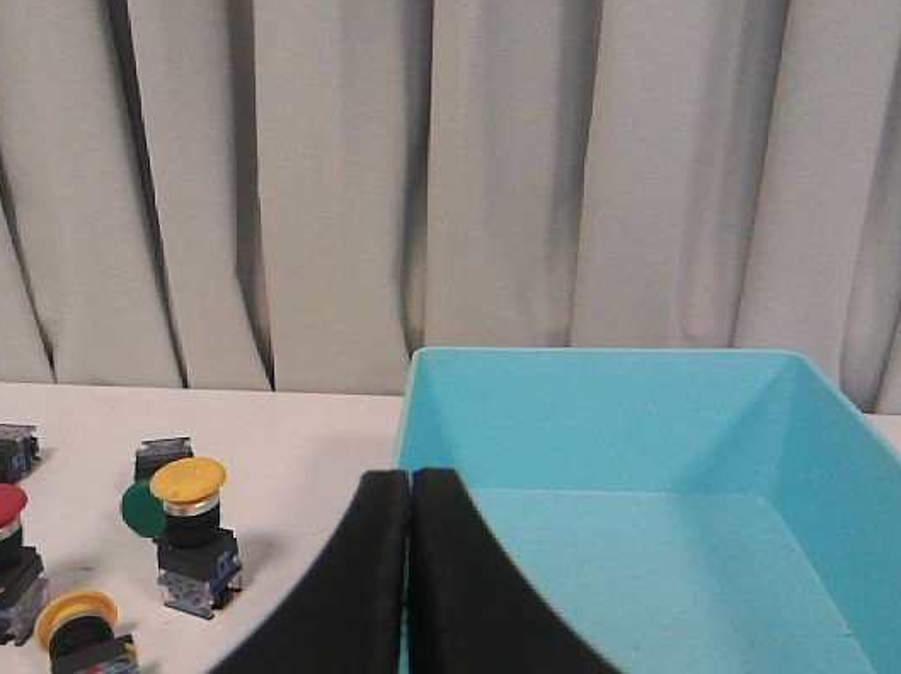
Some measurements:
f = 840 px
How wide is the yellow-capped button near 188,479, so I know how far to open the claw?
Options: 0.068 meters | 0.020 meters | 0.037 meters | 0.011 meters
0.037 meters
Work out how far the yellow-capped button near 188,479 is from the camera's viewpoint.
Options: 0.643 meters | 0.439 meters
0.439 meters
